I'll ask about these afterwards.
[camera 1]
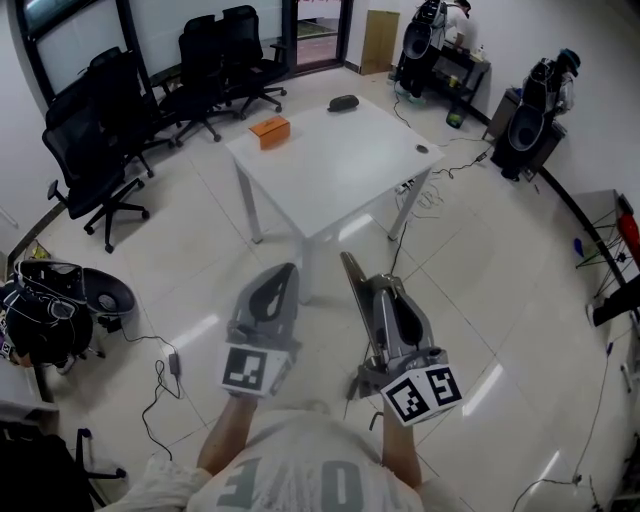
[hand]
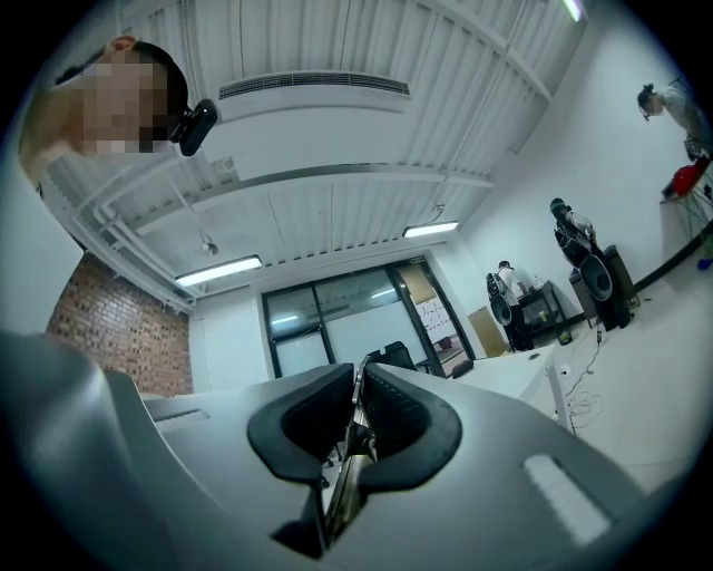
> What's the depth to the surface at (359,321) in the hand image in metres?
2.91 m
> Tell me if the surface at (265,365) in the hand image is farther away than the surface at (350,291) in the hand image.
no
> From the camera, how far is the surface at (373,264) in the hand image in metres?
3.40 m
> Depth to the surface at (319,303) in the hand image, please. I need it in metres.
2.96 m
